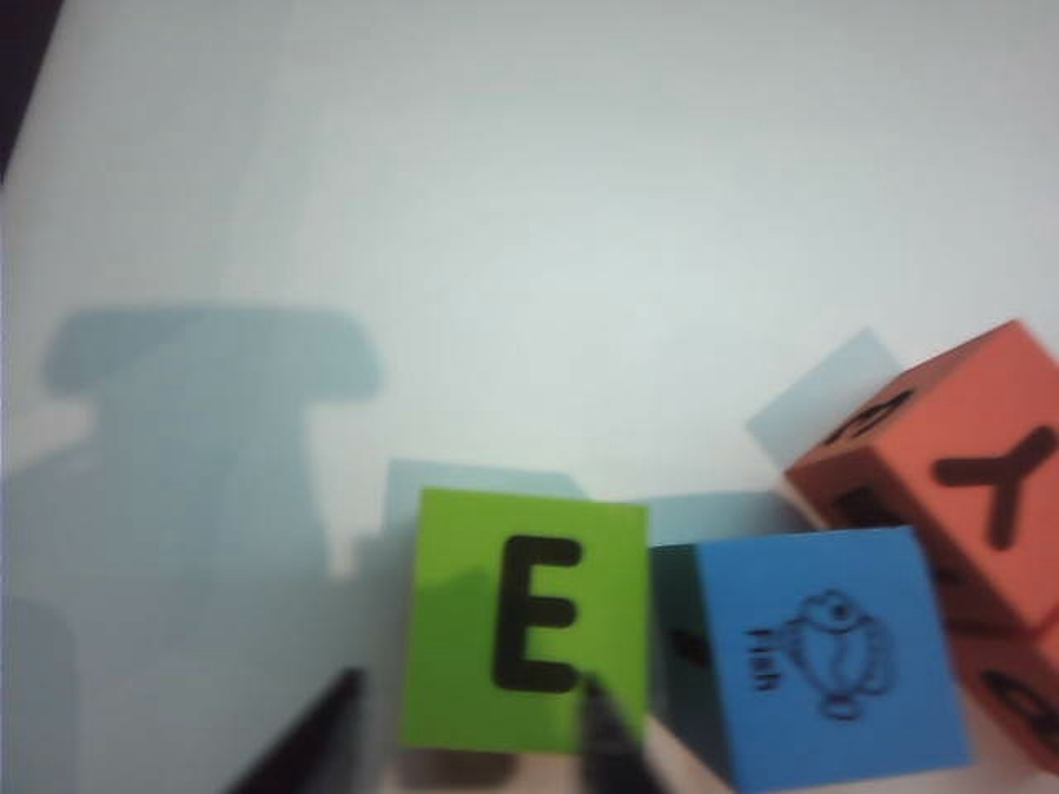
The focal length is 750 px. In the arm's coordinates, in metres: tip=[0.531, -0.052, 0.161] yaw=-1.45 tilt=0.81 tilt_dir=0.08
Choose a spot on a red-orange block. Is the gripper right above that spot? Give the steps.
Red-orange block: at (950, 454)
Going straight down, the gripper lands at: (482, 675)
Gap right in the picture ≈ 0.102 m
Gap up in the picture ≈ 0.049 m
Picture right, in the arm's axes = (cos(yaw), sin(yaw)) = (cos(-1.45), sin(-1.45)) = (0.121, -0.993)
Picture up, in the arm's axes = (-sin(yaw), cos(yaw)) = (0.993, 0.121)
Move = gap right · picture right + gap up · picture up = 0.102 · (0.121, -0.993) + 0.049 · (0.993, 0.121) = (0.061, -0.095) m
Goal = tip + move = (0.531, -0.052) + (0.061, -0.095) = (0.592, -0.147) m
Length of the move = √(0.061² + (-0.095)²) = 0.113 m
Lined up (within 0.02 m)? 0.113 ≥ 0.02, so no
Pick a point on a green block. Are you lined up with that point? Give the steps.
Green block: at (565, 561)
Going straight down, the gripper lands at: (482, 675)
Gap right in the picture ≈ 0.016 m
Gap up in the picture ≈ 0.022 m
Picture right, in the arm's axes = (cos(yaw), sin(yaw)) = (cos(-1.45), sin(-1.45)) = (0.121, -0.993)
Picture up, in the arm's axes = (-sin(yaw), cos(yaw)) = (0.993, 0.121)
Move = gap right · picture right + gap up · picture up = 0.016 · (0.121, -0.993) + 0.022 · (0.993, 0.121) = (0.024, -0.013) m
Goal = tip + move = (0.531, -0.052) + (0.024, -0.013) = (0.555, -0.065) m
Length of the move = √(0.024² + (-0.013)²) = 0.027 m
Lined up (within 0.02 m)? 0.027 ≥ 0.02, so no
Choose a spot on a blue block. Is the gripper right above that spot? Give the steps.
Blue block: at (829, 682)
Going straight down, the gripper lands at: (482, 675)
Gap right in the picture ≈ 0.072 m
Gap up in the picture ≈ 0.000 m
Picture right, in the arm's axes = (cos(yaw), sin(yaw)) = (cos(-1.45), sin(-1.45)) = (0.121, -0.993)
Picture up, in the arm's axes = (-sin(yaw), cos(yaw)) = (0.993, 0.121)
Move = gap right · picture right + gap up · picture up = 0.072 · (0.121, -0.993) + 0.000 · (0.993, 0.121) = (0.009, -0.071) m
Goal = tip + move = (0.531, -0.052) + (0.009, -0.071) = (0.540, -0.123) m
Length of the move = √(0.009² + (-0.071)²) = 0.072 m
Lined up (within 0.02 m)? 0.072 ≥ 0.02, so no
